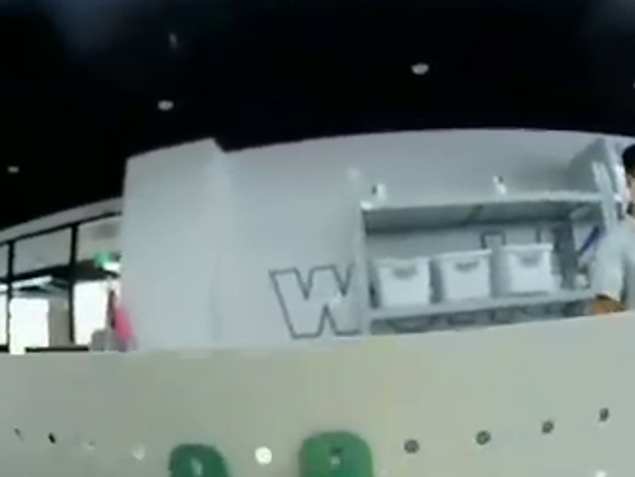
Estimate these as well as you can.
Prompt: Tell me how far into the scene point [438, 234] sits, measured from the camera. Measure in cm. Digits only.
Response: 258.2

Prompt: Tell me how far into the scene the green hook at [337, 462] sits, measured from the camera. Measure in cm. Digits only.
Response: 11.9

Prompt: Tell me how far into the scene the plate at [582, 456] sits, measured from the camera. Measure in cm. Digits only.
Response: 11.2

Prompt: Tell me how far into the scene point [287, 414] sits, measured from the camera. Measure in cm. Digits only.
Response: 12.9

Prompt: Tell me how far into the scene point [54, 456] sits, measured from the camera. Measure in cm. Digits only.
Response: 13.3

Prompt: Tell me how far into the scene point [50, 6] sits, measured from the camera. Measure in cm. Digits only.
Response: 153.1

